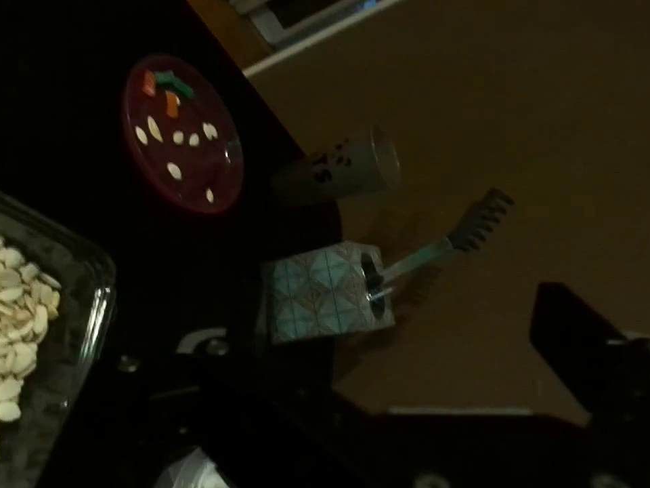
1. So which is further, point (183, 116) or point (12, 242)?
I'd go with point (183, 116).
2. Estimate depth: point (288, 178). Give it in centimeters.
Its depth is about 71 centimetres.
3. How far off is point (32, 322) from whoever took this picture? Give it in centimeters.
Estimated at 33 centimetres.
4. What distance separates point (449, 72) from the camera? Give it in centimeters.
Somewhere near 96 centimetres.
5. does point (562, 224) exceed 100 centimetres in distance from the camera
Reply YES or NO.
NO
